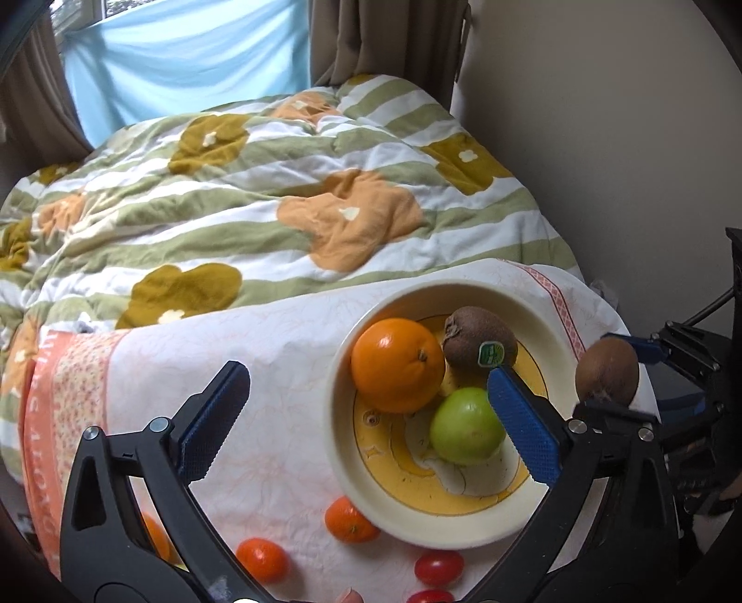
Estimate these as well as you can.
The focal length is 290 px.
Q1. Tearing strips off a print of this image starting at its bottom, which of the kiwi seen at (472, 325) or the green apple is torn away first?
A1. the green apple

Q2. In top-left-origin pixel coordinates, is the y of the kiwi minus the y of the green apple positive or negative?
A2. negative

